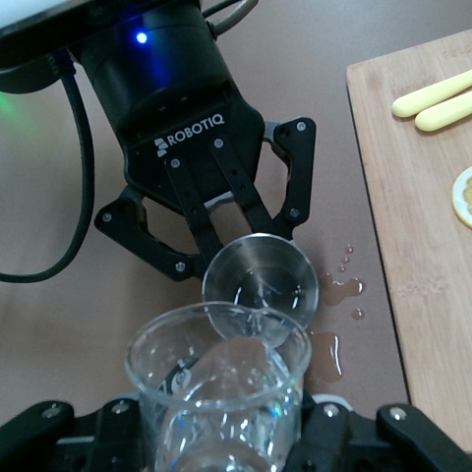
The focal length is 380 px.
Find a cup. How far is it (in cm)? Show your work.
Location: (221, 392)
Edges: (137, 386), (302, 386)
Span in the image = 302 - 137 = 165 px
Actual span ≈ 5.1 cm
Depth = focal length · actual span / span in the image = 380 · 5.1 / 165 = 11.7 cm
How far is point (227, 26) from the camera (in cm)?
27.8
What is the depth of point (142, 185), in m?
0.205
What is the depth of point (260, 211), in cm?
20.2
